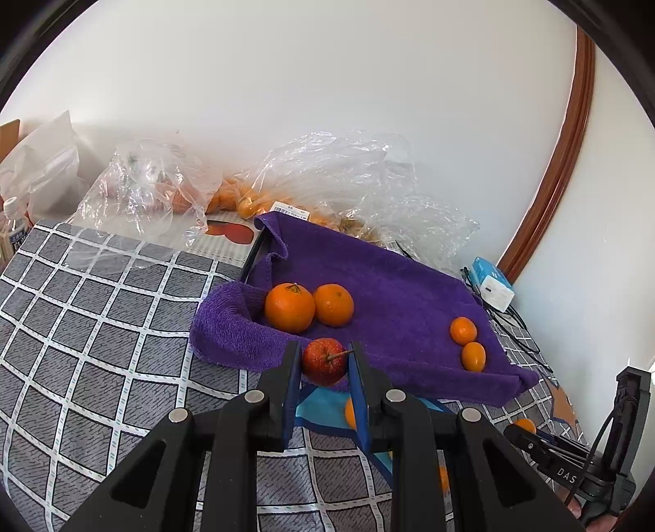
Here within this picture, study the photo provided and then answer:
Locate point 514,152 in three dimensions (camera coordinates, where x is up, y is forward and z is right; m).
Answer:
(0.329, 0.429, 0.477)

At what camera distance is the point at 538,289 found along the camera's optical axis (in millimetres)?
512

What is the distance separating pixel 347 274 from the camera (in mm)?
328

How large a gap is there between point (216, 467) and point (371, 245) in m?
0.337

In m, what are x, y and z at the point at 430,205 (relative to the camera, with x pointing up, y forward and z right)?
(0.143, 0.415, 0.195)

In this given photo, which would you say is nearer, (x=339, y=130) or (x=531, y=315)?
(x=339, y=130)

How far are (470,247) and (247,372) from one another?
0.626 m

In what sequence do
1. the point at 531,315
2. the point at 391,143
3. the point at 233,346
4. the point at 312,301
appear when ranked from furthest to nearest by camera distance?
the point at 531,315
the point at 391,143
the point at 312,301
the point at 233,346

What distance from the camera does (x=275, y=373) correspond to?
0.088 metres

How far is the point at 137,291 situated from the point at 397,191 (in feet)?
1.411

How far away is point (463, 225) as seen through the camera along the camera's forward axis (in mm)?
407

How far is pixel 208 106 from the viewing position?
1.058 ft

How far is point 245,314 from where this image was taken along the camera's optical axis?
17.3 centimetres

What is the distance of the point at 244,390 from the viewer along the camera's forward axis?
0.158 metres

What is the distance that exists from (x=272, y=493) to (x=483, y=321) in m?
0.344

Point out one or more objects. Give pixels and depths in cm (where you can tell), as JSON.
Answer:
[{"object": "blue-white box", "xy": [493, 282], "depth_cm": 45.7}, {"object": "purple towel", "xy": [392, 286], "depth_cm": 34.7}, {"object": "bottle", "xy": [12, 221]}, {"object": "small red apple", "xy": [323, 361], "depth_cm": 11.0}]

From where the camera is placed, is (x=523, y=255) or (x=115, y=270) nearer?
(x=115, y=270)

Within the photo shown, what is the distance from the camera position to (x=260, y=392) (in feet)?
0.248
